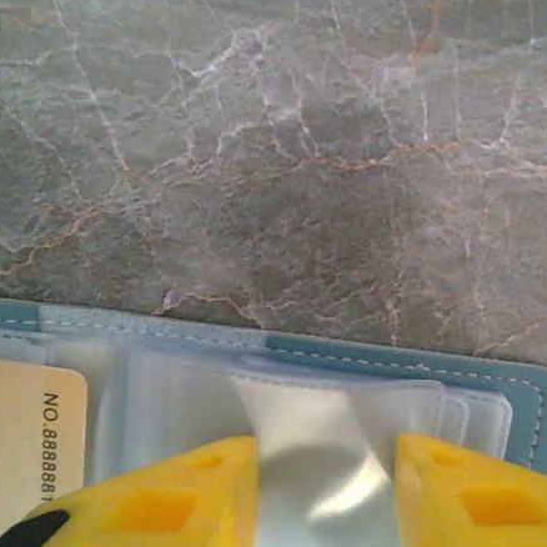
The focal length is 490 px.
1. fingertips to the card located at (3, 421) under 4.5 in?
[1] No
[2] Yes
[2] Yes
